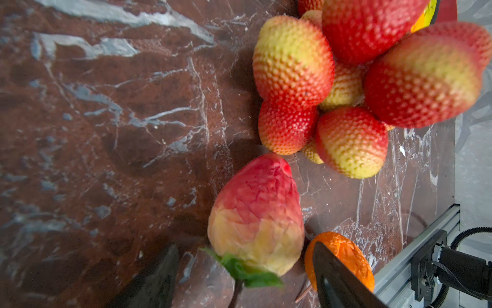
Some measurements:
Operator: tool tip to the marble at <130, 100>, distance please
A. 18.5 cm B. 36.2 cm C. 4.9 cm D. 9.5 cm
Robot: D.
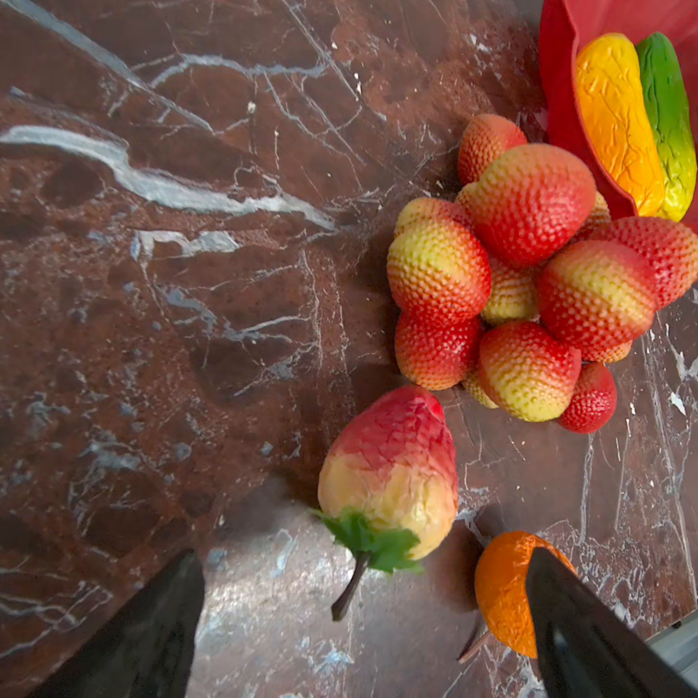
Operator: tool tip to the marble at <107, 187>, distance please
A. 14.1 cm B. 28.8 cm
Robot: A.
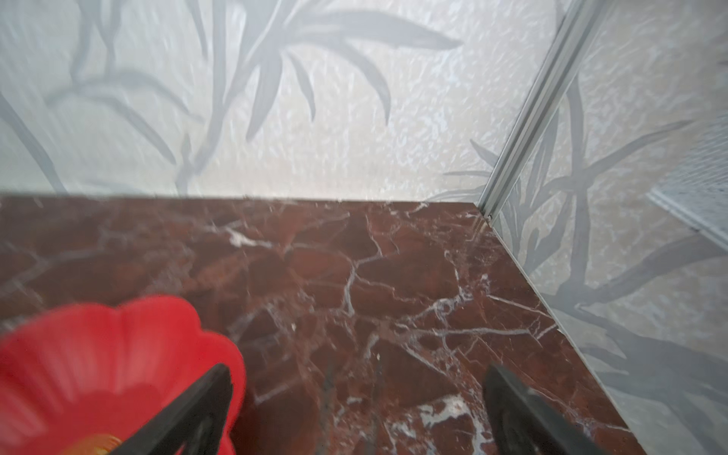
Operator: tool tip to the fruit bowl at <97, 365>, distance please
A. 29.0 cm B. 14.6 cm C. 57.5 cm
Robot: A.
